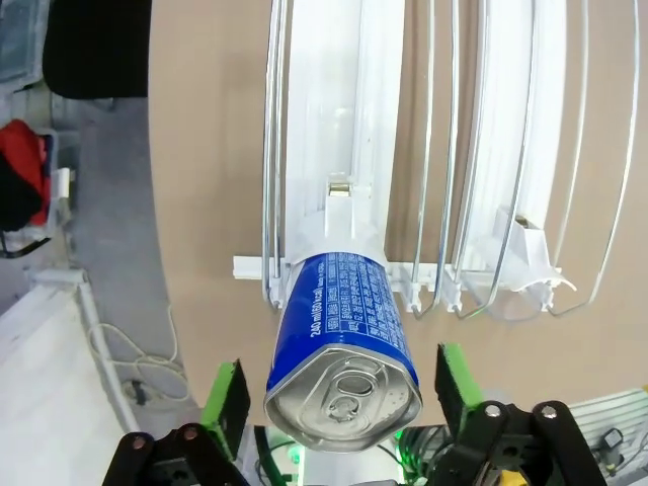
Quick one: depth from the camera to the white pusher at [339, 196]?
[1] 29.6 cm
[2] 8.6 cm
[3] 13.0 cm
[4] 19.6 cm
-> [4] 19.6 cm
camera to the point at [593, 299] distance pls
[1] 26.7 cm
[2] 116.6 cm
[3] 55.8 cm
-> [1] 26.7 cm
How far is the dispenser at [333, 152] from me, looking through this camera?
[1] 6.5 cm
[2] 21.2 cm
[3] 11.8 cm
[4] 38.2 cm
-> [2] 21.2 cm
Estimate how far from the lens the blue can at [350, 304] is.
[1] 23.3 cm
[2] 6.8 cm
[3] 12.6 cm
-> [3] 12.6 cm
